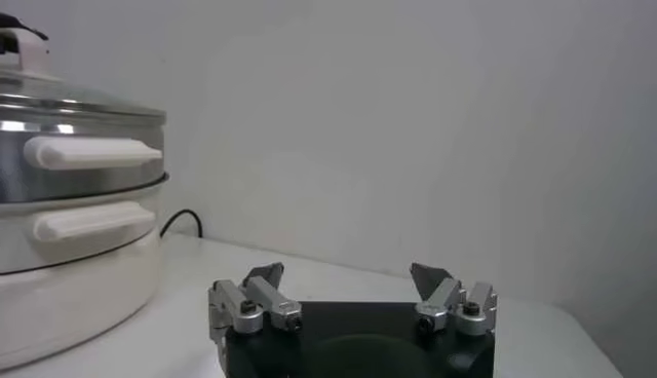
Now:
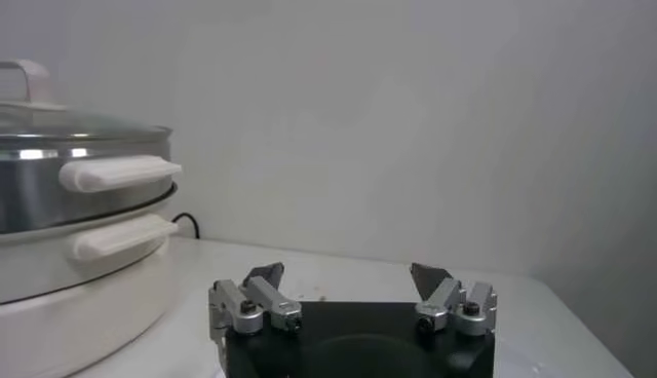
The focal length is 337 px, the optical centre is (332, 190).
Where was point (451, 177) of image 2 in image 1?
[465, 187]
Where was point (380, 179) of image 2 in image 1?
[388, 185]
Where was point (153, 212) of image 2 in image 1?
[134, 199]
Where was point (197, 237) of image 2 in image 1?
[200, 236]
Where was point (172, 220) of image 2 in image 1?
[172, 215]
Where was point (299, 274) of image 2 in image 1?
[294, 281]
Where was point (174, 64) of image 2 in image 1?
[188, 60]
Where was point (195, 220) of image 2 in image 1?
[198, 218]
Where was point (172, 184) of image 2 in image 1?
[164, 174]
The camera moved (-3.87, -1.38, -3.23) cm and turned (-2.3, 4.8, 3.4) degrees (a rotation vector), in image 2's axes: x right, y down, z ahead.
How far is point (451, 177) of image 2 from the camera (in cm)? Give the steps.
Same point in image 1: (465, 187)
Lens distortion: small
Without the rotation = (465, 187) rotated by (2.3, -4.8, -3.4) degrees = (433, 167)
Parallax in x = 433 - 451 = -18 px
Pixels from centre = 433 - 332 = 101 px
Depth = (focal length * move right - pixels from centre * move ahead) / parallax = (337 * (-3.87) - 101 * (-3.23)) / (-18) = (-1304.19 - (-326.23)) / (-18) = -977.96 / (-18) = 54.3 cm
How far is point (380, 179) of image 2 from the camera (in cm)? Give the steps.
Same point in image 1: (388, 185)
Lens distortion: small
Without the rotation = (388, 185) rotated by (2.3, -4.8, -3.4) degrees = (359, 169)
Parallax in x = 359 - 380 = -21 px
Pixels from centre = 359 - 332 = 27 px
Depth = (focal length * move right - pixels from centre * move ahead) / parallax = (337 * (-3.87) - 27 * (-3.23)) / (-21) = (-1304.19 - (-87.21)) / (-21) = -1216.98 / (-21) = 58.0 cm
